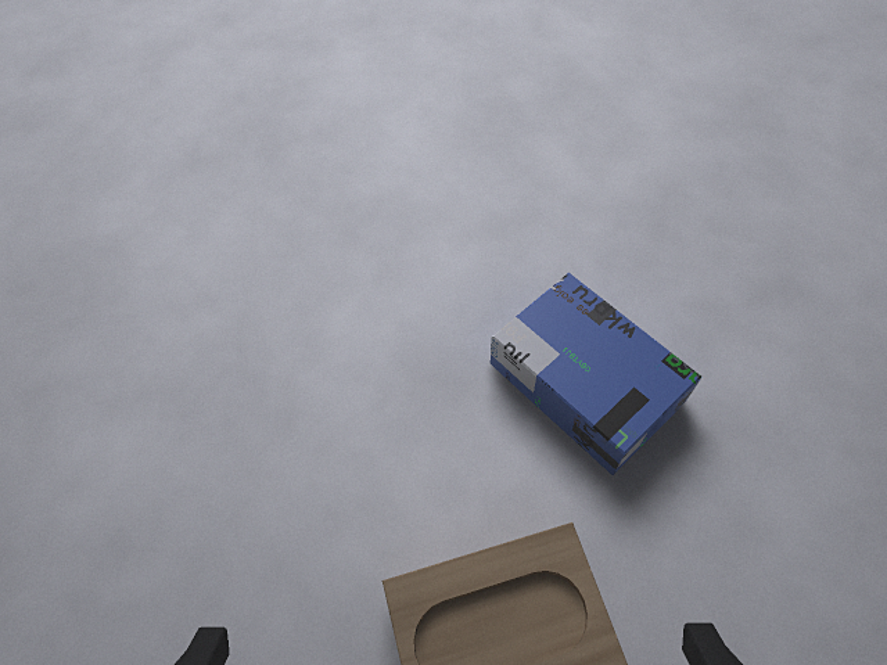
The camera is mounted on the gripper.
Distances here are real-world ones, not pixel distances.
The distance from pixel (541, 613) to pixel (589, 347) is 102 millimeters.
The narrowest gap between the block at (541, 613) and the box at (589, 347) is 32 millimeters.
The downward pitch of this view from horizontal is 59°.
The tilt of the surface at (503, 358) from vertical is 1°.
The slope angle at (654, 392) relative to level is 0°.
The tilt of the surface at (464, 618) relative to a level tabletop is 0°.
